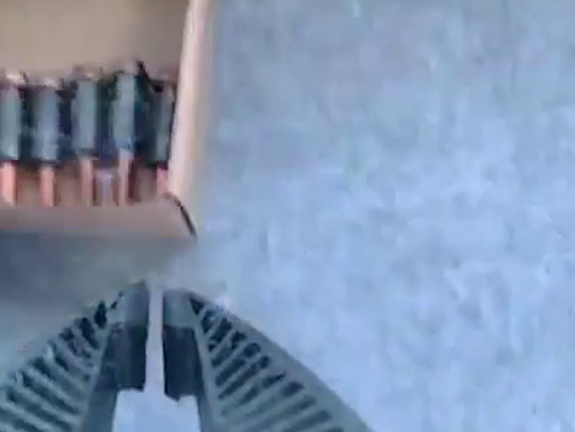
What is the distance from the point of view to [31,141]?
11.72 inches

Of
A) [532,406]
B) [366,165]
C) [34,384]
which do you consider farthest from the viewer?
[366,165]

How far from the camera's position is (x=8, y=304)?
0.951ft

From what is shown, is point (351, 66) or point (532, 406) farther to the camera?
point (351, 66)

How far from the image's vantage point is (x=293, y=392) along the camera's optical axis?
10.1 cm

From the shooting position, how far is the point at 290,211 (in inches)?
11.98

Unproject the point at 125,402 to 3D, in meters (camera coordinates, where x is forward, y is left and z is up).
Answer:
(0.280, 0.068, -0.079)

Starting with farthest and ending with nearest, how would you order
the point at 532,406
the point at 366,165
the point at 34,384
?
1. the point at 366,165
2. the point at 532,406
3. the point at 34,384

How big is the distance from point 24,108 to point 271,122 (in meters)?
0.12

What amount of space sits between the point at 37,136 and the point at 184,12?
0.10 m

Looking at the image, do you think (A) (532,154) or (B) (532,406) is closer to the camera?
(B) (532,406)

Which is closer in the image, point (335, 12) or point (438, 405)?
point (438, 405)

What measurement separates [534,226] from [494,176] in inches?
1.07

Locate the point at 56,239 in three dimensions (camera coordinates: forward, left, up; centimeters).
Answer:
(29.9, 10.7, -1.1)

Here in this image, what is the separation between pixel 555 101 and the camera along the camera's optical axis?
0.32 m

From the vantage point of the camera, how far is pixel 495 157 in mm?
312

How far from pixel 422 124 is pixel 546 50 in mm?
70

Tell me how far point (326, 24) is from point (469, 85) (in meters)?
0.07

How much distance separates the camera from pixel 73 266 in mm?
295

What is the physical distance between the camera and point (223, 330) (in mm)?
117

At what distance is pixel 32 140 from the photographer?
29.8 cm

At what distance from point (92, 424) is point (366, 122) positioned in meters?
0.24

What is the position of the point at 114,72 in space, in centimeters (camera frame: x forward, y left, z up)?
(30.3, 8.2, 6.8)
